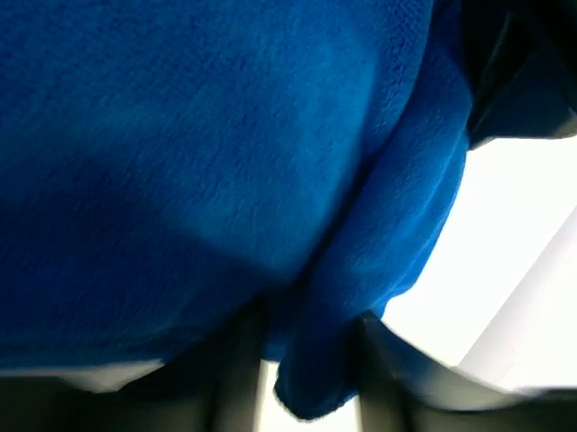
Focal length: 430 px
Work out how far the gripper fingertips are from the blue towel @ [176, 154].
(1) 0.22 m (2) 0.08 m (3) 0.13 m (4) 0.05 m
(2)
